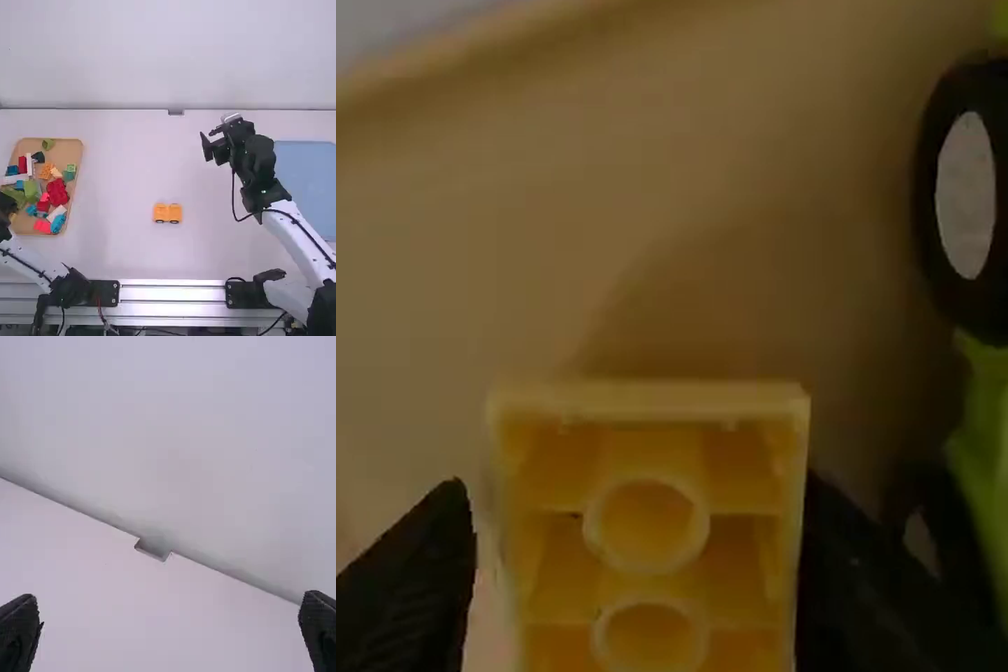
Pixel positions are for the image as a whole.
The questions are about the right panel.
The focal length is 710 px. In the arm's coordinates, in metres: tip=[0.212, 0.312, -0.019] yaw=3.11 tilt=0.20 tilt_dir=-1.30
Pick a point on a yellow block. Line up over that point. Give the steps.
Yellow block: at (649, 524)
Spot straight below the gripper: (631, 514)
Gap right in the image ≈ 0.004 m
Gap up in the image ≈ 0.010 m
Image right, in the arm's axes = (cos(yaw), sin(yaw)) = (cos(3.11), sin(3.11)) = (-1.000, 0.032)
Image up, in the arm's axes = (-sin(yaw), cos(yaw)) = (-0.032, -1.000)
Move = gap right · image right + gap up · image up = 0.004 · (-1.000, 0.032) + 0.010 · (-0.032, -1.000) = (-0.004, -0.010) m
Target = tip + move = (0.212, 0.312) + (-0.004, -0.010) = (0.208, 0.302) m
Distance to move = √((-0.004)² + (-0.010)²) = 0.011 m
Lined up already (within 0.02 m)? 0.011 < 0.02, so yes
